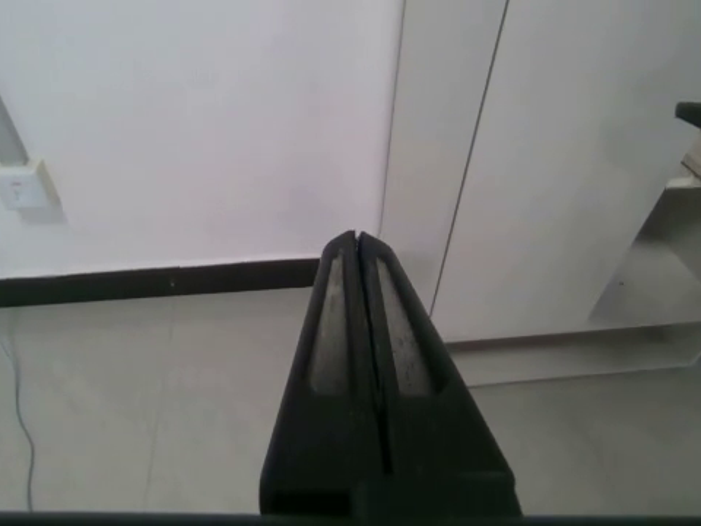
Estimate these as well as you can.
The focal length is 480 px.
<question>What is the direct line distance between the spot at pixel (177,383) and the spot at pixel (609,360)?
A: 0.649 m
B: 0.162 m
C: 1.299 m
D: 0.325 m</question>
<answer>A: 0.649 m</answer>
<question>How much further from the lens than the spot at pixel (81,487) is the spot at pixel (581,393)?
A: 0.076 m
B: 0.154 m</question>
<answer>B: 0.154 m</answer>
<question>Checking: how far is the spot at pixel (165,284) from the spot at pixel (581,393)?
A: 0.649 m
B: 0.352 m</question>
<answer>A: 0.649 m</answer>
